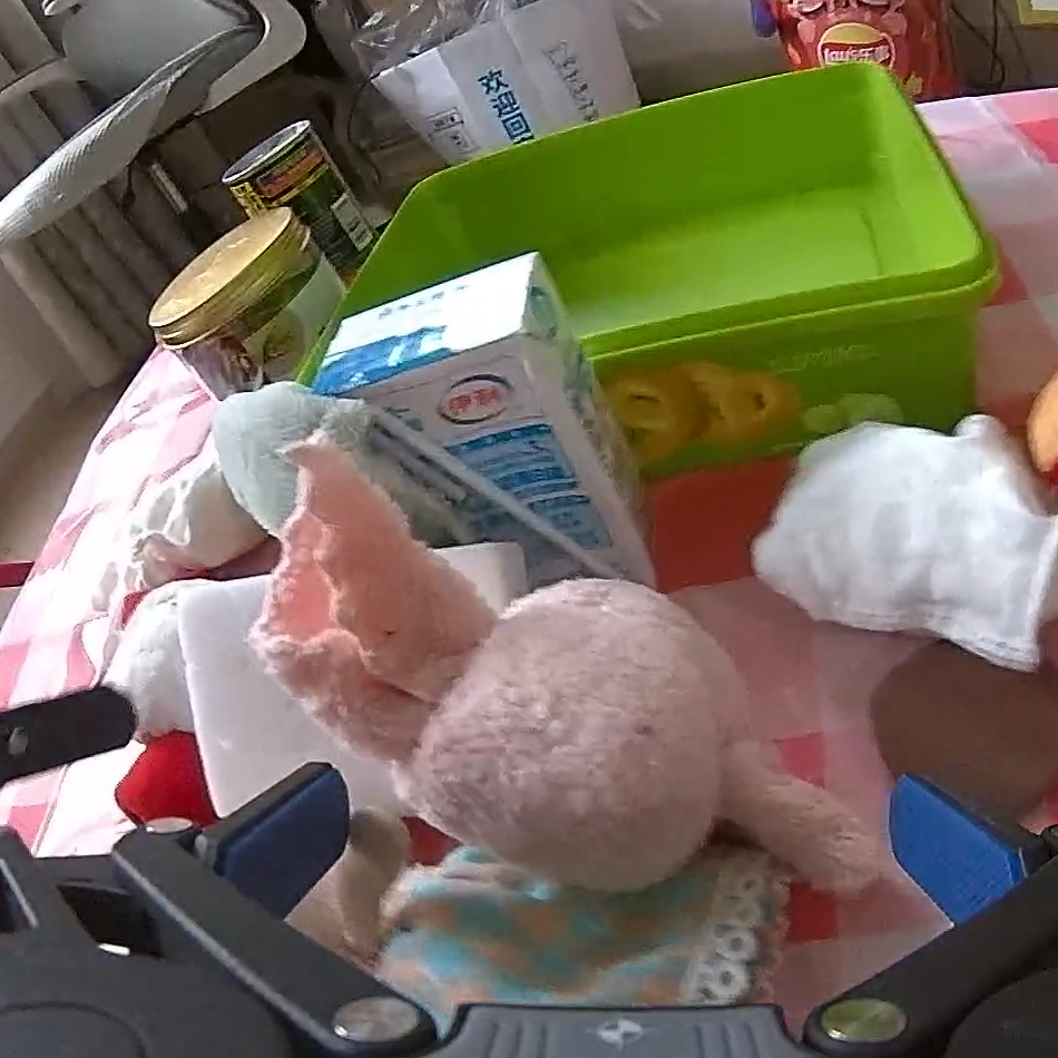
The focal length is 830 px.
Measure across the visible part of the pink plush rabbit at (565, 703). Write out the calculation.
Physical span ≈ 6.3 cm
Endpoints: (496, 856), (621, 583)
Span in pixels = √((621 - 496)² + (856 - 583)²) = 300 px
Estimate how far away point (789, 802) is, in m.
0.166
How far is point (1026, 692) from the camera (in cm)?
18.9
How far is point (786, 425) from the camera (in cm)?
26.2
